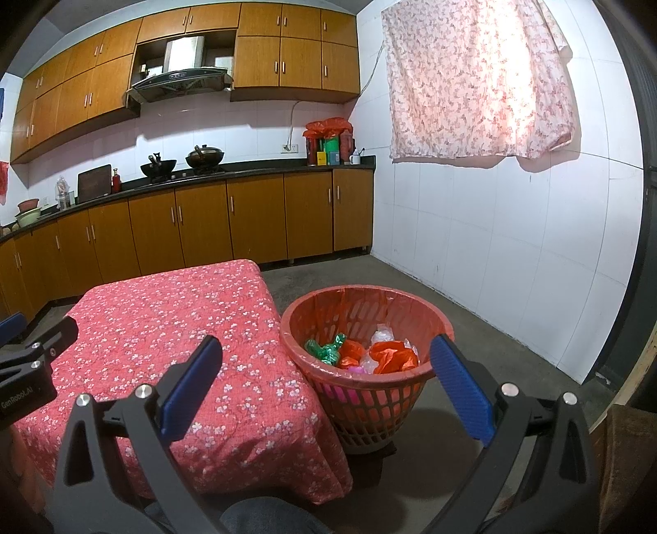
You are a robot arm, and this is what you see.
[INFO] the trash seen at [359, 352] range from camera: 0.46 m
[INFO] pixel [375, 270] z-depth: 1.90 m
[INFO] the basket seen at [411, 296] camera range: 0.48 m
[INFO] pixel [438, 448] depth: 0.55 m
